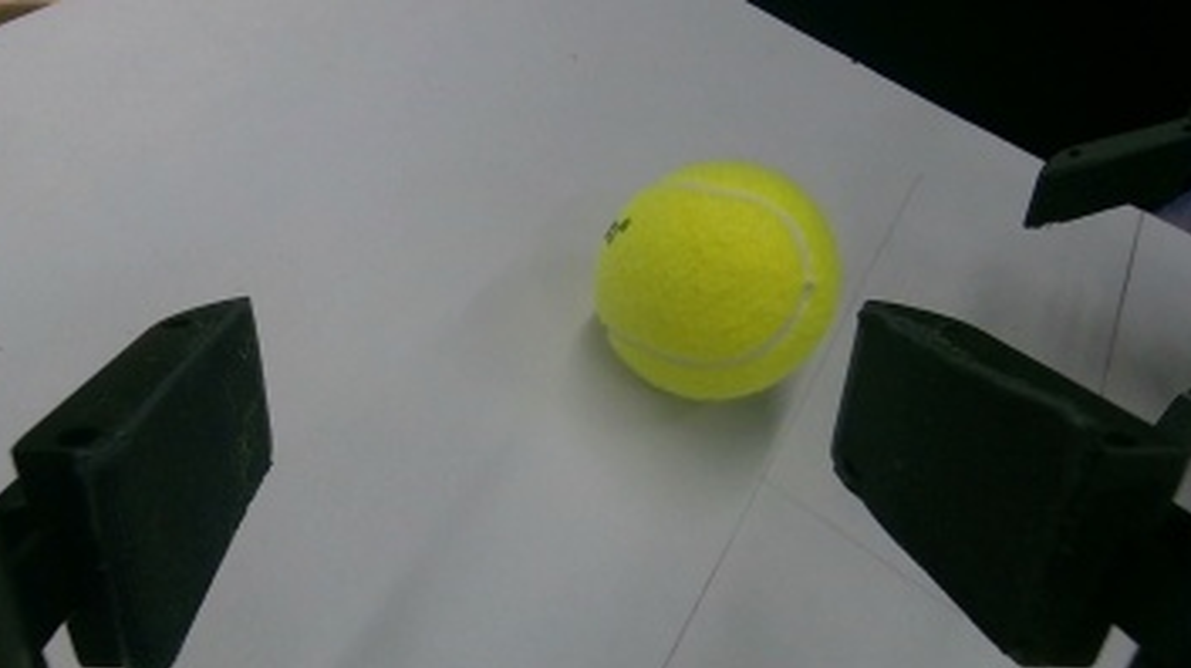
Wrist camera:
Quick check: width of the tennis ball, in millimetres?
About 63 mm across.

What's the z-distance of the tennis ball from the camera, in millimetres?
180 mm or so.

